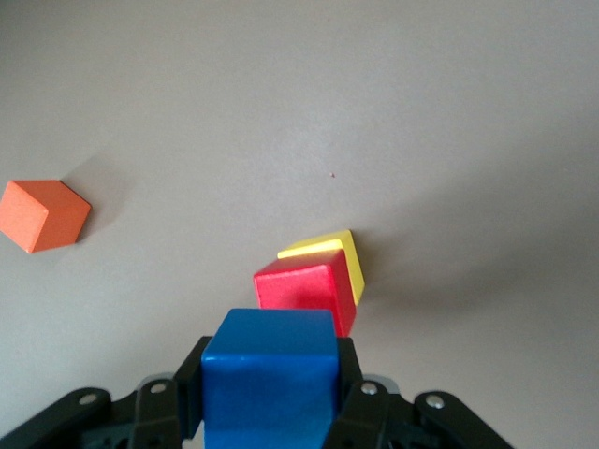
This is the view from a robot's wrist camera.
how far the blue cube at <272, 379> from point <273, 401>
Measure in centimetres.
0.8 cm
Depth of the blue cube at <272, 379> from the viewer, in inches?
4.7 in
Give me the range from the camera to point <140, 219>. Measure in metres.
0.346 m
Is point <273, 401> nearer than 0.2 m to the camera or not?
yes
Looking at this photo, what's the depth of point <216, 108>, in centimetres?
31.1 cm
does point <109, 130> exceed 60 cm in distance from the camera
no
